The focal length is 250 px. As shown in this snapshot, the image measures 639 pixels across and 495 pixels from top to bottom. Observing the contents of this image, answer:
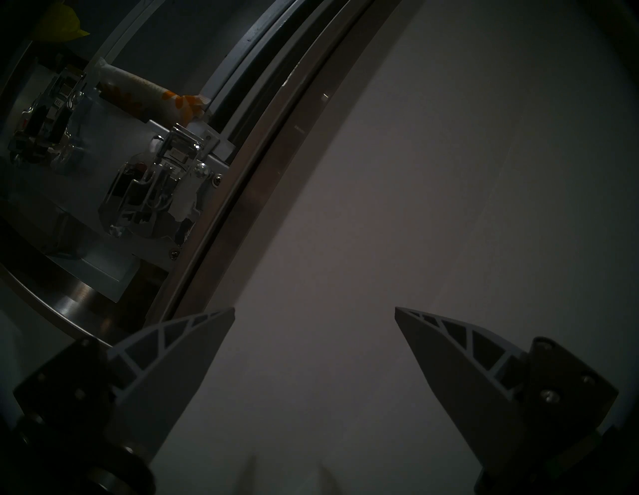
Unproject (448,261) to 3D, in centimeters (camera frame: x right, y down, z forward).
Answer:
(17.5, 2.1, 30.8)

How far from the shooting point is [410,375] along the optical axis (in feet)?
1.018

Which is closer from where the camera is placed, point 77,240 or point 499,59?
point 77,240

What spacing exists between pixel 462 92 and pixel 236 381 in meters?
0.455

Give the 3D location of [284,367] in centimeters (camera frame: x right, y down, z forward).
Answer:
(-3.5, 14.3, 27.5)

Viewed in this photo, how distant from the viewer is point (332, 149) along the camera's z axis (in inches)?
9.85

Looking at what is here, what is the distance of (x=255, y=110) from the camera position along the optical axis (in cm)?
20.2

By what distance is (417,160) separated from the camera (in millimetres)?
277

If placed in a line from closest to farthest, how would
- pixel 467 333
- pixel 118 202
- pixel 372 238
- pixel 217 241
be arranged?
pixel 467 333 < pixel 118 202 < pixel 217 241 < pixel 372 238

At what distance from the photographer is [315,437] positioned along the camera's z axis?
30.4 centimetres

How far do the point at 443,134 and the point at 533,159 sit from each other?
0.507 ft

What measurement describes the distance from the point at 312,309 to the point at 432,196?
0.653 feet

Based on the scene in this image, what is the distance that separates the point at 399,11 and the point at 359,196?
242 millimetres

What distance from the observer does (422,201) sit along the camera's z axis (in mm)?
286

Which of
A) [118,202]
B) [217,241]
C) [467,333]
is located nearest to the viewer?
[467,333]

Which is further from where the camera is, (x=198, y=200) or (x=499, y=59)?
(x=499, y=59)

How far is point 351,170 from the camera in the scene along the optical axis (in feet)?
0.849

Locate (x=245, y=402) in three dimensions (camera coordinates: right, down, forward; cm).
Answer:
(-8.2, 18.6, 27.0)

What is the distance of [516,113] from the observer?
0.308 metres

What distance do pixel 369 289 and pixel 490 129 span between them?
11.02 inches

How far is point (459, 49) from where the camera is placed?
0.272 m

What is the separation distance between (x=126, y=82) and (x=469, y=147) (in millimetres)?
378

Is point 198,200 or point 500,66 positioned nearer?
point 198,200
